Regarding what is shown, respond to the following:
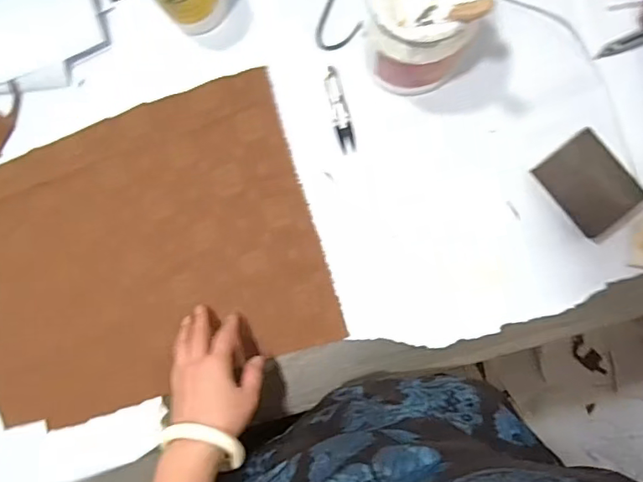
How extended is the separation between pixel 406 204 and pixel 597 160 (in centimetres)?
21.3

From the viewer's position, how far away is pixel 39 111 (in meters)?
0.672

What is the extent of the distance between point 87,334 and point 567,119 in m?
0.641

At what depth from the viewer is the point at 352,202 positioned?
25.14 inches

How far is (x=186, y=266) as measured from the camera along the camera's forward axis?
0.661m

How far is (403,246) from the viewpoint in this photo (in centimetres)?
63.7

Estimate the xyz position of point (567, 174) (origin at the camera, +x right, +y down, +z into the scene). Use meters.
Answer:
(0.274, -0.074, 0.606)

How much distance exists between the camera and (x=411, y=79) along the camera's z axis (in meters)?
0.580

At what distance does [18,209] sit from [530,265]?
0.639 m

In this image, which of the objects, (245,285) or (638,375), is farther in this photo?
(638,375)

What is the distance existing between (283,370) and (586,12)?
55.2 cm

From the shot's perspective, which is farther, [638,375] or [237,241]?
[638,375]

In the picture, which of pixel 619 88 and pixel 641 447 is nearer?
pixel 619 88

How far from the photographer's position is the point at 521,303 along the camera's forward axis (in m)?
0.619

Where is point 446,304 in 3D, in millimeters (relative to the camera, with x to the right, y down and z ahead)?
(146, 75, 629)

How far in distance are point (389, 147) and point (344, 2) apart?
183 millimetres

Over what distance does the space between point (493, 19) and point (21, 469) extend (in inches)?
33.29

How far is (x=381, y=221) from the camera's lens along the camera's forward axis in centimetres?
63.8

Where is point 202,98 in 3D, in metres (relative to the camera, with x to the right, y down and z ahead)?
(-0.151, -0.180, 0.658)

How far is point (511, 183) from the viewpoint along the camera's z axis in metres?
0.623

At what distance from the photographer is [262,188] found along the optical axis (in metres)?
0.648
